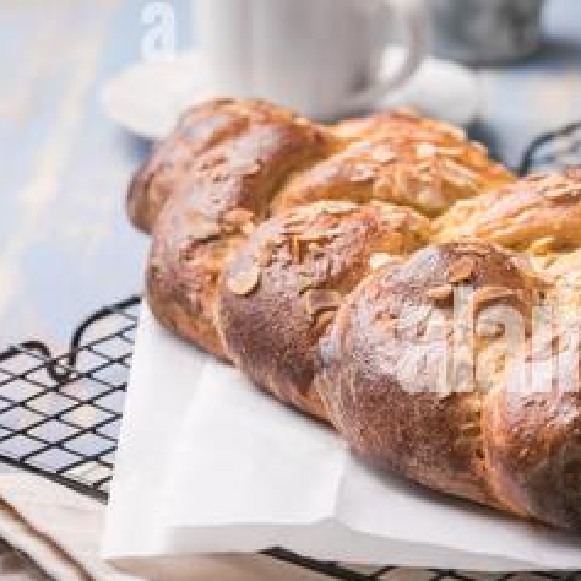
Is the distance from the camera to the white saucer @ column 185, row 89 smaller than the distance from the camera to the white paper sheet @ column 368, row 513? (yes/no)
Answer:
No.
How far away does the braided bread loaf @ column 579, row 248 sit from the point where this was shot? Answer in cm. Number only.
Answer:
88.8
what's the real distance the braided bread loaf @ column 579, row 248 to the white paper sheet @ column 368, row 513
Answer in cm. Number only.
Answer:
11.4
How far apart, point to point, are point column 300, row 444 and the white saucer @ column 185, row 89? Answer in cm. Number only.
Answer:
35.9
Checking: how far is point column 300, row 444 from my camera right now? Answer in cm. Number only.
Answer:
88.6
